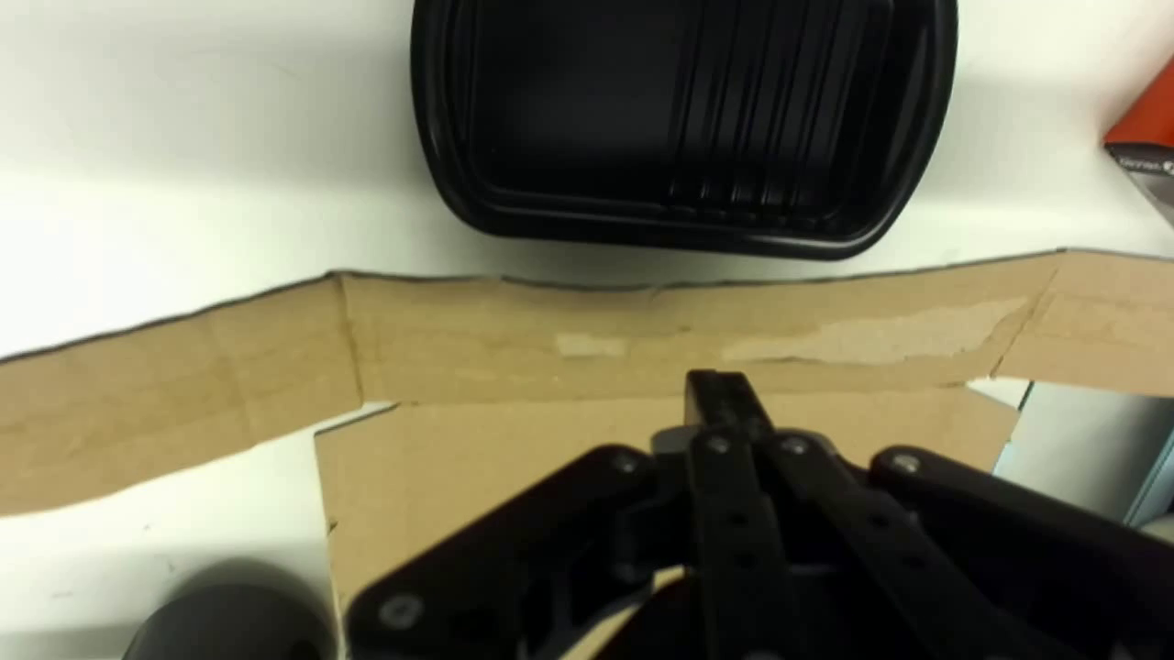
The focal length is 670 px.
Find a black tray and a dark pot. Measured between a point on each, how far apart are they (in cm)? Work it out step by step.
Black tray: pixel (642, 120), depth ≈ 33.5 cm
Dark pot: pixel (230, 628), depth ≈ 34.3 cm
Difference across the image ≈ 33.1 cm
Depth difference = 34.3 - 33.5 = 0.8 cm
Distance = √(difference across the image² + depth difference²) = √(33.1² + 0.8²) = 33.1 cm
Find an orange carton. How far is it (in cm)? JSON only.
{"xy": [1149, 120], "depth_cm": 36.2}
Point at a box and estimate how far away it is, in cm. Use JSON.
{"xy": [541, 423], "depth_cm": 23.3}
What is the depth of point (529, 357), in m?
0.203
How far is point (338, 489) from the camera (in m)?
0.232
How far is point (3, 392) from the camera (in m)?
0.149
